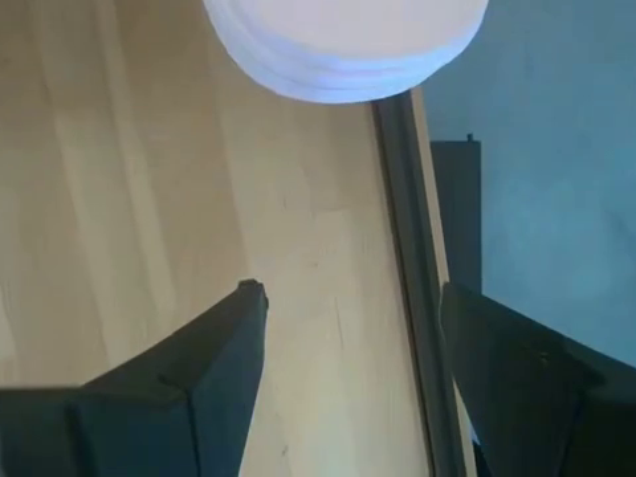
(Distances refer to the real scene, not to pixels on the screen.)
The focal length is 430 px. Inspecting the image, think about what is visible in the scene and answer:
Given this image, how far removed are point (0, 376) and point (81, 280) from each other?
75mm

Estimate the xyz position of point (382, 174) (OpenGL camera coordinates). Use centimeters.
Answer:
(4.3, 4.3, -29.0)

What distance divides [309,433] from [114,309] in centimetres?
15.6

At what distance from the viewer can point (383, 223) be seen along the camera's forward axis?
0.292 m

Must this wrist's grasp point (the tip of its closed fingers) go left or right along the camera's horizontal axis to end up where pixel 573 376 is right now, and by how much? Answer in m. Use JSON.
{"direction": "right", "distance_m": 0.028}

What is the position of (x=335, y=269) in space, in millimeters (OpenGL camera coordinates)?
(12, -21, -290)

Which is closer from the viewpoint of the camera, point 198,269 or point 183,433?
point 183,433

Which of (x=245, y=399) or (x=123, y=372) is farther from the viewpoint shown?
(x=245, y=399)

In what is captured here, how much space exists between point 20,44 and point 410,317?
0.293 metres

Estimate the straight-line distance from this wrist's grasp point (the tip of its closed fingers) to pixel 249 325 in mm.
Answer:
34

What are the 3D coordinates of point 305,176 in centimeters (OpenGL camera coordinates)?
(-0.8, 4.0, -28.0)

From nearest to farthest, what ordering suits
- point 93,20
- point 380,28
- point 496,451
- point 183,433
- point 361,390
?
point 183,433 < point 496,451 < point 380,28 < point 93,20 < point 361,390

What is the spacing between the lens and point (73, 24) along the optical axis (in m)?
0.246

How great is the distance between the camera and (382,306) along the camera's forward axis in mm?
298

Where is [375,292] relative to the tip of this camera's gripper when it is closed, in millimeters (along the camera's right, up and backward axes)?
(29, -19, -187)

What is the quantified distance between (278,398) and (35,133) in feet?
0.735

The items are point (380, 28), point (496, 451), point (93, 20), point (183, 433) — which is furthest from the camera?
point (93, 20)

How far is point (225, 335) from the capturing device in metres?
0.074

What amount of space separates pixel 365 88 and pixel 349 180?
17.2 cm

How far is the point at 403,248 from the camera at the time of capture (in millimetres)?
294

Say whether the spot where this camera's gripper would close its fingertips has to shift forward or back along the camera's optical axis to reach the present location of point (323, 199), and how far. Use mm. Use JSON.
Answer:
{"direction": "forward", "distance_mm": 175}

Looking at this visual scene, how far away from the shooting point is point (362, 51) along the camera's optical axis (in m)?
0.103

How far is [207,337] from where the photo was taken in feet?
0.242

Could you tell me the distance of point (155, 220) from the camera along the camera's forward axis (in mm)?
264

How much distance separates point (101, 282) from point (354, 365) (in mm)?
174

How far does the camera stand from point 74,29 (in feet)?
0.807

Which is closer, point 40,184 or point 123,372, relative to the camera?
point 123,372
